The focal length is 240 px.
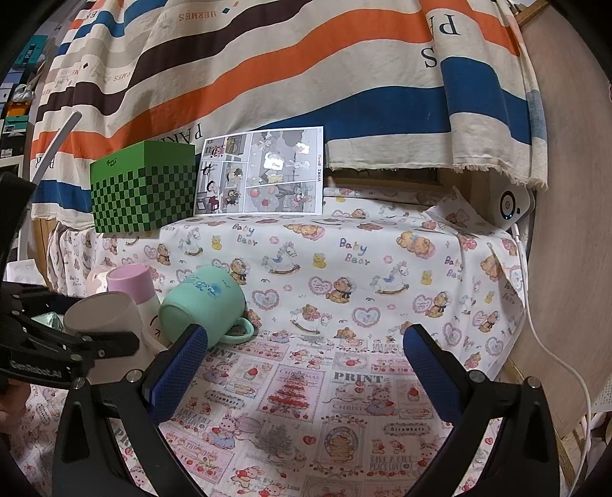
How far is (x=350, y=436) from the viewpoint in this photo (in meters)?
0.16

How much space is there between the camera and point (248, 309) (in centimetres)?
31.2

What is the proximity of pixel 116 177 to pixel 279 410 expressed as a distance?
1.278 feet

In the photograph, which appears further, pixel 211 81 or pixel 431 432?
pixel 211 81

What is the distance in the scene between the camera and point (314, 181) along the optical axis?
0.36 m

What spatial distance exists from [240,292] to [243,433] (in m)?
0.18

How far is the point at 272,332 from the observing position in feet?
1.03

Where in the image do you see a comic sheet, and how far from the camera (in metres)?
(264, 172), 0.367 metres

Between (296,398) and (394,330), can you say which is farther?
(394,330)

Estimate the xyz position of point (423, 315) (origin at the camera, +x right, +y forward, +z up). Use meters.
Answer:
(0.151, 0.270, -0.075)

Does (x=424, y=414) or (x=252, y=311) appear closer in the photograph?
(x=424, y=414)

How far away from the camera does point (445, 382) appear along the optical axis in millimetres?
64

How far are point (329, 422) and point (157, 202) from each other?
351mm

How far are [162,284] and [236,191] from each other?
7.83 inches

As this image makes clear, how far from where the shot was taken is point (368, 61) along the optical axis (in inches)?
8.72

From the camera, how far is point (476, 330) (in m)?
0.26

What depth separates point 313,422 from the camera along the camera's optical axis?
0.567 feet

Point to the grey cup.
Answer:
(105,317)

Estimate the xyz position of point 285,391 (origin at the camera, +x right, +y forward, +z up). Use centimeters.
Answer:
(-2.1, 21.1, -13.5)
